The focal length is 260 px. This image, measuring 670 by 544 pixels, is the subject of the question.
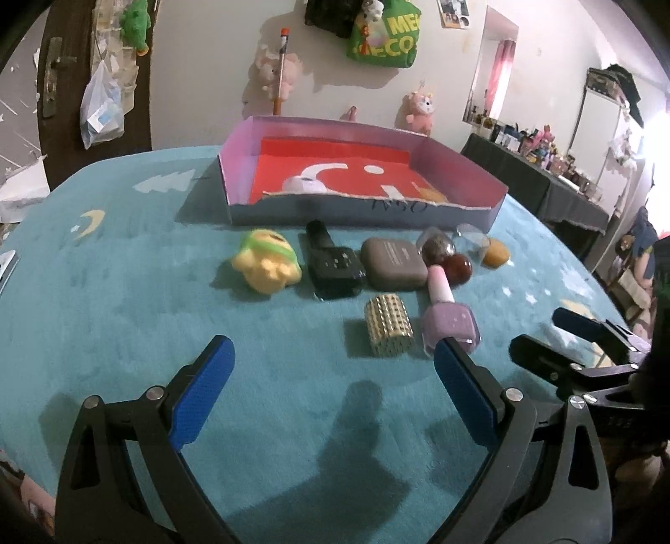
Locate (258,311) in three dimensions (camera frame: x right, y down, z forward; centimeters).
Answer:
(-4.8, 2.8, 15.9)

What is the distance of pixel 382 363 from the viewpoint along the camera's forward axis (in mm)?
143

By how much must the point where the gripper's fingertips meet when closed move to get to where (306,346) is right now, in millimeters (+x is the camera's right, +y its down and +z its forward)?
(-15, 11, 15)

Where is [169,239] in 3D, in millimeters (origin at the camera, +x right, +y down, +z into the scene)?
(-146, -25, 197)

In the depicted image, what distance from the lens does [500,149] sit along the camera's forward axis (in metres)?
1.08

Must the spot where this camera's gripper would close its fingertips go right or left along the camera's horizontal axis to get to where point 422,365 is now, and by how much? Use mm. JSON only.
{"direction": "right", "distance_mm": 55}

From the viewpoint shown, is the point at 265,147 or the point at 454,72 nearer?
the point at 265,147

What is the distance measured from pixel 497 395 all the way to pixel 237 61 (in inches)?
54.70

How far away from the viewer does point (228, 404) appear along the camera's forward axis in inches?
4.33

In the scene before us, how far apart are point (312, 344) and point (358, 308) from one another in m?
0.04

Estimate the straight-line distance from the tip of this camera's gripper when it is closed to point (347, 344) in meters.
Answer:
0.02

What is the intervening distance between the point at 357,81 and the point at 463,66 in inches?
26.15

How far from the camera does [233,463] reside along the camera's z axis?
0.09 meters

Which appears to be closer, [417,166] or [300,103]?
[417,166]

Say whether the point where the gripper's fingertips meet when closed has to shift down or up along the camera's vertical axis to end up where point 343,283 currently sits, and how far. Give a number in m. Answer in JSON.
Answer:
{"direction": "up", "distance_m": 0.024}

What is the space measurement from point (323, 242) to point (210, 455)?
0.538 feet

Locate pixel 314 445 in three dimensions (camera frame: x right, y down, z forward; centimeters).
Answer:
(-0.9, 8.5, 10.2)

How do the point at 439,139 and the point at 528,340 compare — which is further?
the point at 439,139

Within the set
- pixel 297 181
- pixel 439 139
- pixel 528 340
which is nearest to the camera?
pixel 528 340

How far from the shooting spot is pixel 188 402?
66mm

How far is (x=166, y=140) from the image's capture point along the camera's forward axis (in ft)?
3.41

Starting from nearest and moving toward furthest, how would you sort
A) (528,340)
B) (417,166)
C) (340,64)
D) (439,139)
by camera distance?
(528,340) < (417,166) < (340,64) < (439,139)

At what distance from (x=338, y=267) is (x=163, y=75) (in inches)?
55.77

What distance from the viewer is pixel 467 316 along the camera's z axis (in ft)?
0.50

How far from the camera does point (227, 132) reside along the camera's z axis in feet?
3.63

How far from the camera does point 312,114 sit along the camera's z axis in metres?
1.13

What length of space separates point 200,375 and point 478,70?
69.89 inches
